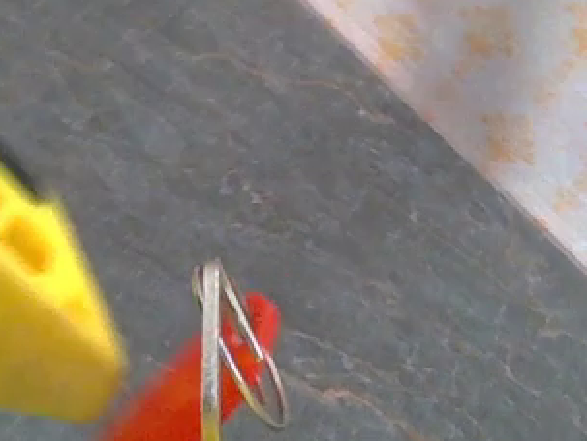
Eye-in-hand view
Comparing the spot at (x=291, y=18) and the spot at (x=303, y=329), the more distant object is the spot at (x=291, y=18).
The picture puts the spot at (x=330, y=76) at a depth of 72 centimeters.
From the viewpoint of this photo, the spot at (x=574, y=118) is 64 centimeters away.
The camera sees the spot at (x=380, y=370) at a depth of 53 centimeters.
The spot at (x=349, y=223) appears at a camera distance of 61 centimeters.
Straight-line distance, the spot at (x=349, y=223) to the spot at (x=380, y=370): 13 centimeters.
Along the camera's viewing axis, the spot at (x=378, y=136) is 69 centimeters out.
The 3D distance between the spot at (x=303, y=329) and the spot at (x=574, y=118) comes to 29 centimeters.
